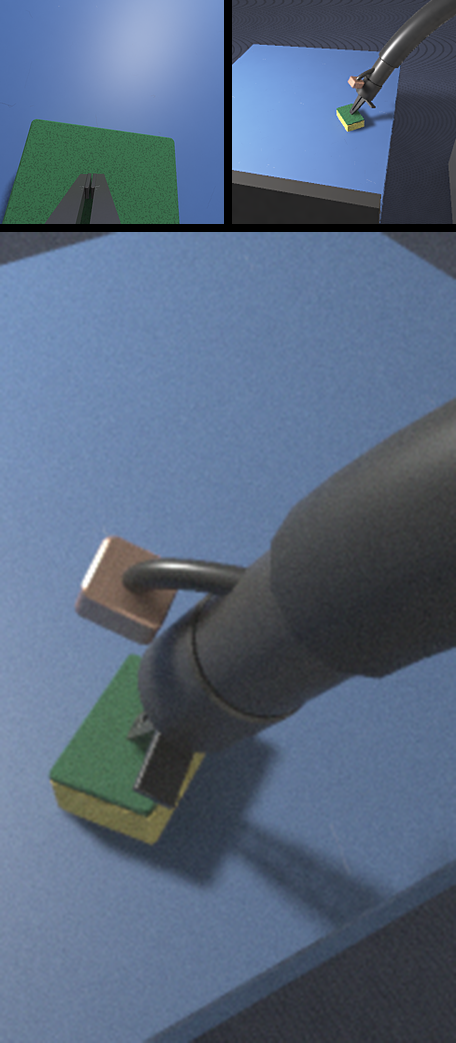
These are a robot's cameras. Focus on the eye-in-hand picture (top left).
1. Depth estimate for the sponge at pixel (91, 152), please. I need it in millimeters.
122 mm
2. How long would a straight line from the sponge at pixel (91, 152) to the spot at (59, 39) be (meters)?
0.138 m
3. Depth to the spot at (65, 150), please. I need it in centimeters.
11.9 cm
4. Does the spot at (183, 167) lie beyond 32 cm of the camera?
no
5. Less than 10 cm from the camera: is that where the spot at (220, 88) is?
no
